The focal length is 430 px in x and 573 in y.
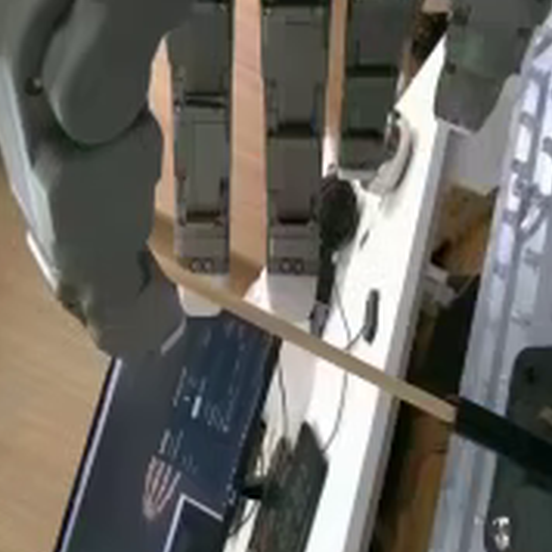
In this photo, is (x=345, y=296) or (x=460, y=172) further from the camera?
(x=345, y=296)

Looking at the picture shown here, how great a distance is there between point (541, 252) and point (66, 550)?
3.108 ft

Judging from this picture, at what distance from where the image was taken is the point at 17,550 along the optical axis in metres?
2.305

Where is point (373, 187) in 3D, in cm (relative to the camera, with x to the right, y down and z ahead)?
(15.8, -10.8, 68.8)

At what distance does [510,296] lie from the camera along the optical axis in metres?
0.233

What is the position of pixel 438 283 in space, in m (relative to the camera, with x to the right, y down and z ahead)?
(0.387, 0.013, 1.022)

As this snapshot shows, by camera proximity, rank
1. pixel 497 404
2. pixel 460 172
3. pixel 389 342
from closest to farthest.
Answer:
pixel 497 404
pixel 389 342
pixel 460 172

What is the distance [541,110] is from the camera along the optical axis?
0.252 metres

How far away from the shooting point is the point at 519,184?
9.91 inches

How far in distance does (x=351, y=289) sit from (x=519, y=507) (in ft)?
1.990

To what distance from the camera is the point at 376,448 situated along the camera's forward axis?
0.522 m

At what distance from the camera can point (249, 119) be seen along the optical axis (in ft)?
8.592

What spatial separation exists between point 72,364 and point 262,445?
1784 mm

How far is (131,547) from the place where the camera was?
0.849 metres

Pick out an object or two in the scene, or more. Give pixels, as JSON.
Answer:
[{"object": "chopstick", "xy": [324, 351]}]

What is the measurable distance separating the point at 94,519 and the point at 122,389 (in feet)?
0.657

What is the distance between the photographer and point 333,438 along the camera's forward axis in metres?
0.641
